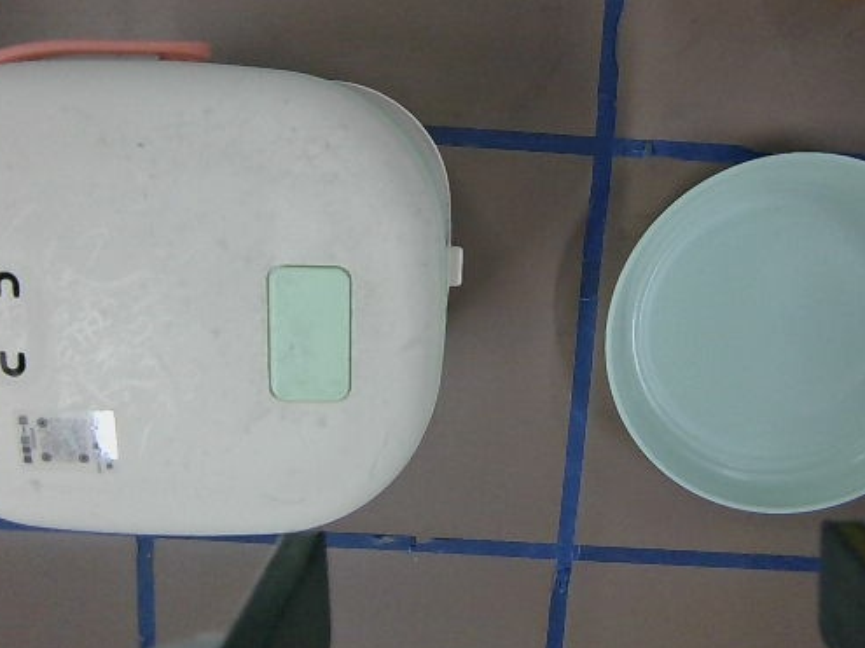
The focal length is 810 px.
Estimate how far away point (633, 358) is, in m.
0.44
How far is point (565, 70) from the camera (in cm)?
42.9
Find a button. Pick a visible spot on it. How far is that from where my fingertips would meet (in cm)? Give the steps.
Where the fingertips would meet: pixel (568, 542), depth ≈ 16.0 cm
Button: pixel (308, 297), depth ≈ 25.6 cm
Ahead = object depth - fingertip depth = 25.6 - 16.0 = 9.6 cm
Right of the fingertips ≈ -7.5 cm
Down from the fingertips ≈ -4.3 cm
Straight-line distance = √(ahead² + right² + down²) = √(9.6² + (-7.5)² + (-4.3)²) = 12.9 cm
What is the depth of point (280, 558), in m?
0.14
